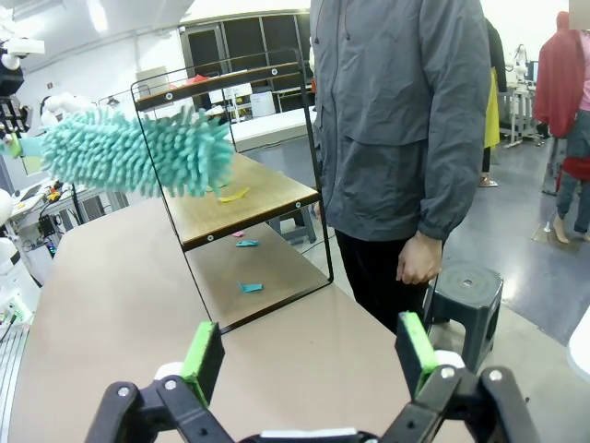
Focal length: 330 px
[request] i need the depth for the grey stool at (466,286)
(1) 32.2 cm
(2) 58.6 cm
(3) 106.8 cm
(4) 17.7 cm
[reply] 3
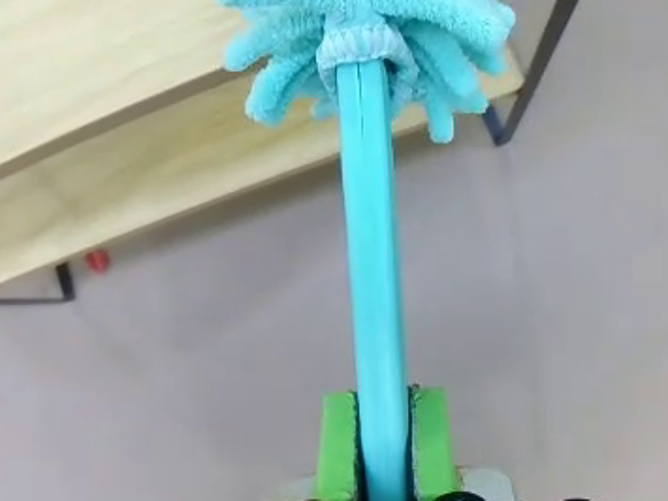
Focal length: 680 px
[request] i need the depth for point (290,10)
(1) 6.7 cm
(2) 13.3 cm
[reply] 2
